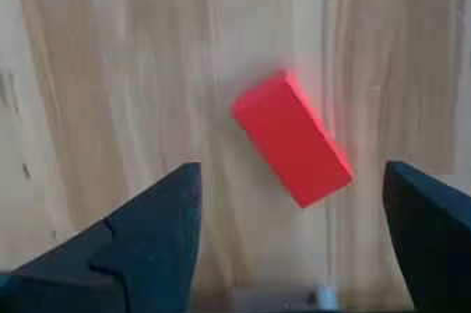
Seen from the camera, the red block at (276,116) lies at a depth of 21.0 cm.
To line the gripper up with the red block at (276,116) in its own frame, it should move 0.1 cm to the left and 2.4 cm down.
